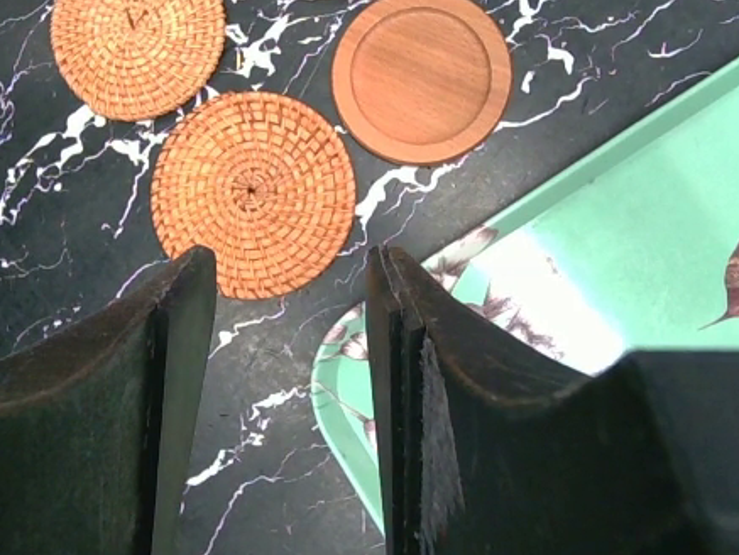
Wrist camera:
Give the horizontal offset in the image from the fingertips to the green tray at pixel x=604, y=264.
Roughly 14.3 centimeters right for the green tray at pixel x=604, y=264.
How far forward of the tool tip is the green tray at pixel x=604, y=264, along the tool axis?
Close to 8.7 centimeters.
